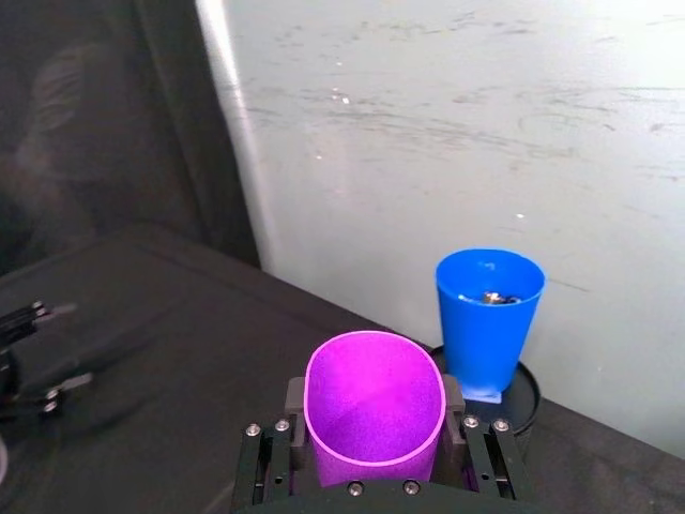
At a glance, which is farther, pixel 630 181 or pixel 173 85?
pixel 173 85

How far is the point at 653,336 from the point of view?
1.769 ft

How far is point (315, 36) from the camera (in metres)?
0.701

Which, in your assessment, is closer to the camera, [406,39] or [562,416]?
[562,416]

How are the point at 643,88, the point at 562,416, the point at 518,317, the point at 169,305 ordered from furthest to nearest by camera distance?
the point at 169,305 → the point at 643,88 → the point at 562,416 → the point at 518,317

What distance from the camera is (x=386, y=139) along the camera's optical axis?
27.25 inches

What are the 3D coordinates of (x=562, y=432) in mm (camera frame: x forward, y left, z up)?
(346, -183, -145)

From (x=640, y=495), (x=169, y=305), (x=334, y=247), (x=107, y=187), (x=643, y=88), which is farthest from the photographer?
(x=334, y=247)

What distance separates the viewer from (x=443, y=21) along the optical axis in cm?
54.5

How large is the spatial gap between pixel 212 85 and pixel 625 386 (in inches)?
34.96

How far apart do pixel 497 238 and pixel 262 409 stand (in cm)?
42.4

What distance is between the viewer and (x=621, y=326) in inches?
22.10

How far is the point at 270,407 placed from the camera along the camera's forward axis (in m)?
0.401

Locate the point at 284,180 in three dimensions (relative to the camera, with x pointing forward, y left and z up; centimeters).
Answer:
(93.7, 12.8, 17.2)

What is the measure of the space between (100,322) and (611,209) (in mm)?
655

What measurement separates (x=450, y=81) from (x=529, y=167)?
6.24 inches

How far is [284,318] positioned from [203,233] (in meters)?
0.462

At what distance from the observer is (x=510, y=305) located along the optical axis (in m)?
0.223

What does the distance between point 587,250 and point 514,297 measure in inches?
13.85

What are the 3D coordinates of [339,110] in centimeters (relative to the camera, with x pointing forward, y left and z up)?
(73.6, 0.3, 25.7)

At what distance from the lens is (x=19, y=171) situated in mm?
673

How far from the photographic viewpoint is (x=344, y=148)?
30.26 inches

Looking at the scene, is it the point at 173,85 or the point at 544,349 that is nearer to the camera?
the point at 544,349
